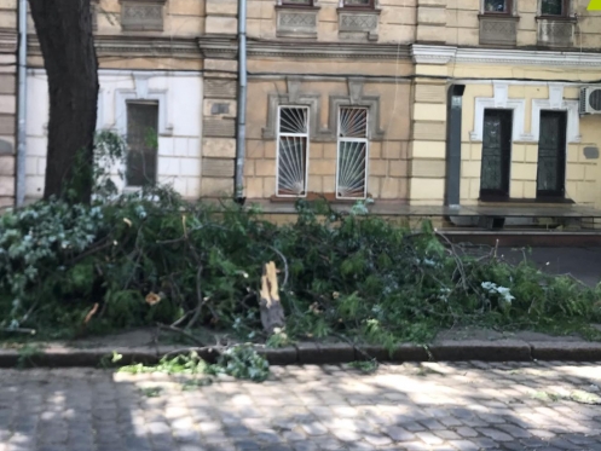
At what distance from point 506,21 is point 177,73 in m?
6.93

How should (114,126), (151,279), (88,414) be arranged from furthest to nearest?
(114,126) > (151,279) > (88,414)

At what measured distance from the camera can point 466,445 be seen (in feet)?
18.5

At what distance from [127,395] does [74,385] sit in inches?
24.5

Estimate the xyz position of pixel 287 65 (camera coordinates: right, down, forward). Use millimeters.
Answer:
(-268, -3216, 16470)

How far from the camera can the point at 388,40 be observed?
1673 cm

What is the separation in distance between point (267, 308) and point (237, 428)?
2696 mm

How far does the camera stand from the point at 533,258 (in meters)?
15.9

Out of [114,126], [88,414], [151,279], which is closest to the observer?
[88,414]

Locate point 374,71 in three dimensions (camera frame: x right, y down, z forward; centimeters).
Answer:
(150, -313, 1676)

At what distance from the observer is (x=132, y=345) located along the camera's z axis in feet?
26.0

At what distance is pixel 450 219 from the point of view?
17.1 meters

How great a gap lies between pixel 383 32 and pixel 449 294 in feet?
28.8

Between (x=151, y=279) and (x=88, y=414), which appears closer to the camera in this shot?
(x=88, y=414)

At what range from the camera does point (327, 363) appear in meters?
7.99

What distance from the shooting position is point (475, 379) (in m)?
7.60

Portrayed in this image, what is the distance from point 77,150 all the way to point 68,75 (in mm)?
856

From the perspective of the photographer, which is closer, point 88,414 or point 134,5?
point 88,414

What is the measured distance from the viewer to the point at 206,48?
16.0 meters

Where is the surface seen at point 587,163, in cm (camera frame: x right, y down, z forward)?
(613, -133, 1801)

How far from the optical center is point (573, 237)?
58.0ft

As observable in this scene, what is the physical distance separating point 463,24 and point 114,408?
1301cm

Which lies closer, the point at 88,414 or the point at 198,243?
the point at 88,414
